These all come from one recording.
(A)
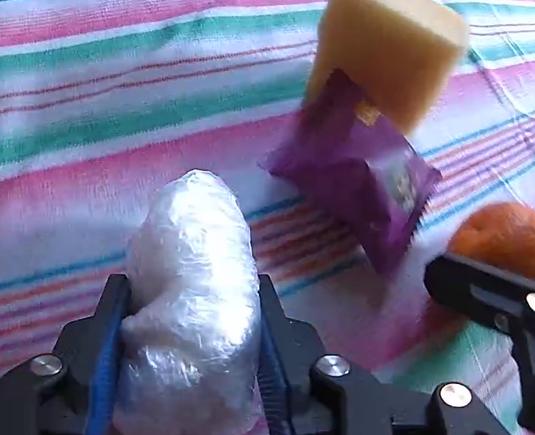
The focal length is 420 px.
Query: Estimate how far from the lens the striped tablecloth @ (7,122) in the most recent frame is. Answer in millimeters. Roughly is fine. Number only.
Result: 138
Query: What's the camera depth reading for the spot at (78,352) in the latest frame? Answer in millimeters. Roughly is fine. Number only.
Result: 79
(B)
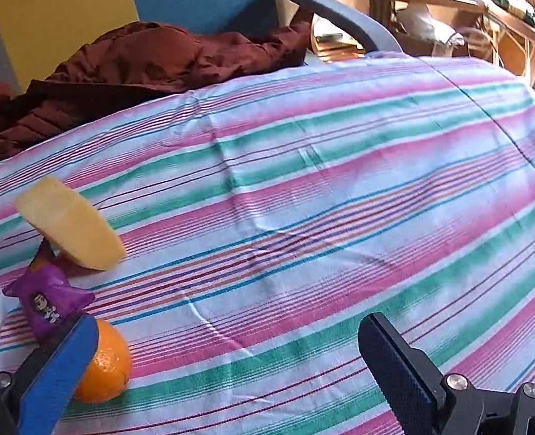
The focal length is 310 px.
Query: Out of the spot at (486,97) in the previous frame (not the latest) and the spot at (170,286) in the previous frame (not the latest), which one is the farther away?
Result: spot at (486,97) in the previous frame (not the latest)
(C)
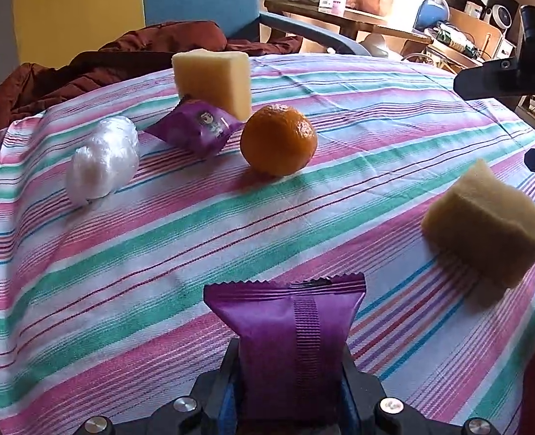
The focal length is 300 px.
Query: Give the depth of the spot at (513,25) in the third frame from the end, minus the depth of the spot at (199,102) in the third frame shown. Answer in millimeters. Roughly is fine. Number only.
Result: 75
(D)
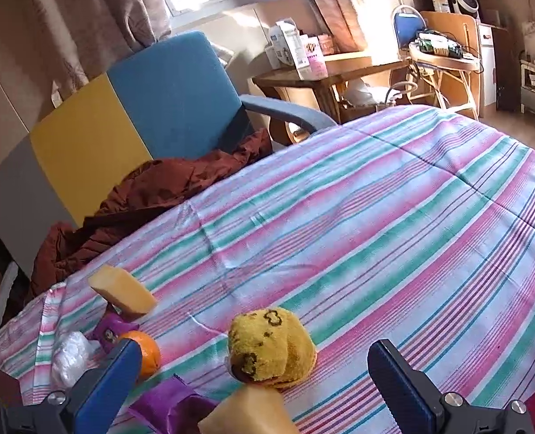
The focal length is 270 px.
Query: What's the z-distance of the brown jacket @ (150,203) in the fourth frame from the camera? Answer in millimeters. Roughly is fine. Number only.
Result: 537
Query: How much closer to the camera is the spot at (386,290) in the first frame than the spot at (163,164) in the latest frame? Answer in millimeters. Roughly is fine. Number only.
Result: 403
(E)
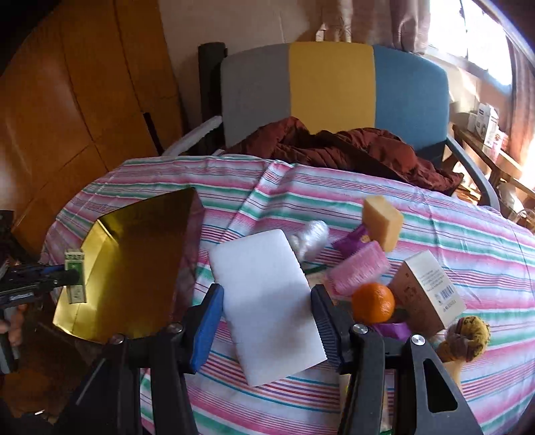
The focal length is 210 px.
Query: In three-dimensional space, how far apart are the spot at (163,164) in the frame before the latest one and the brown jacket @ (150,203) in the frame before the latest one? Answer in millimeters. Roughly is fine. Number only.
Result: 92
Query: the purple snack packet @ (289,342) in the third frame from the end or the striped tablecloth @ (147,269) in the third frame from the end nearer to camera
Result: purple snack packet
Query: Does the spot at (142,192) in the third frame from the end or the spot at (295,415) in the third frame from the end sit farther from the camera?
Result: spot at (142,192) in the third frame from the end
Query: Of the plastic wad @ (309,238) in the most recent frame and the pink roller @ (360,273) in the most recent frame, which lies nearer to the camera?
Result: pink roller
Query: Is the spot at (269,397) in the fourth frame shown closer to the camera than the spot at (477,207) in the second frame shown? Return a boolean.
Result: true
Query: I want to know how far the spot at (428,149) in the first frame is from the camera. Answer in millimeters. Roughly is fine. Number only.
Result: 195
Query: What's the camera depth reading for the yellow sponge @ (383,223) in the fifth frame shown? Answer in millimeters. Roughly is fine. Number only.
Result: 237
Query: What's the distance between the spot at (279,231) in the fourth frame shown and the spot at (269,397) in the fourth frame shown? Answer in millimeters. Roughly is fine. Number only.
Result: 206
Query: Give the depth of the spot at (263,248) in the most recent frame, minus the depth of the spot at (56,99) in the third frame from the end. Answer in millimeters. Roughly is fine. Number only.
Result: -212
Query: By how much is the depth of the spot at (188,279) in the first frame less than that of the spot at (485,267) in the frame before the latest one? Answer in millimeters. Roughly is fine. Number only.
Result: 100
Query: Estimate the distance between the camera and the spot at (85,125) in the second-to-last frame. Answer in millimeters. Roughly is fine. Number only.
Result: 767
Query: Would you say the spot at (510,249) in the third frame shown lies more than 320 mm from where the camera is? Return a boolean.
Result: false
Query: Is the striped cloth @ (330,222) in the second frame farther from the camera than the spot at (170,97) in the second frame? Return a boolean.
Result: false
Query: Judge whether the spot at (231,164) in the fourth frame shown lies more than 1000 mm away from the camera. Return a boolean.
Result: false
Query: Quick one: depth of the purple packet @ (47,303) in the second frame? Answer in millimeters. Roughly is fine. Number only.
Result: 160
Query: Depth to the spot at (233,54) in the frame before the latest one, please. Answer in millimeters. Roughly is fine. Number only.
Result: 1060
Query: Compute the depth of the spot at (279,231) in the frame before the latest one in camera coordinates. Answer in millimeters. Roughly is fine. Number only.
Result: 331
